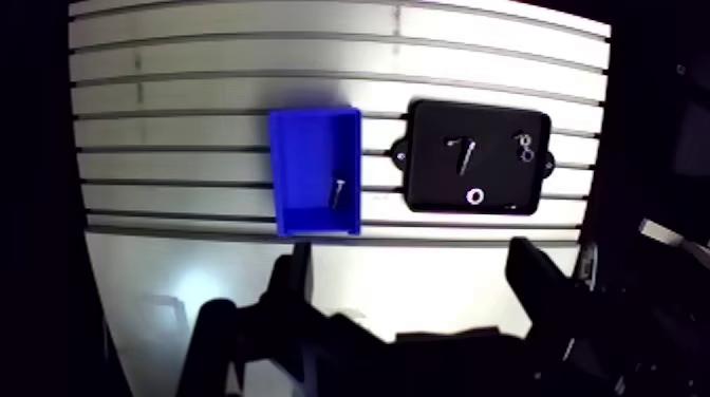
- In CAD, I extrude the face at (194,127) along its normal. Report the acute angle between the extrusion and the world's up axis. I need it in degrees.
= 0
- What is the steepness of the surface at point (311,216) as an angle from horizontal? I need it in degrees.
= 67
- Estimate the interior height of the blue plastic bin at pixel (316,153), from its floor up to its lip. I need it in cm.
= 7.1
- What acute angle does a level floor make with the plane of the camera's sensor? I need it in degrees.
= 18
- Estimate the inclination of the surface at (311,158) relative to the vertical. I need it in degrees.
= 89
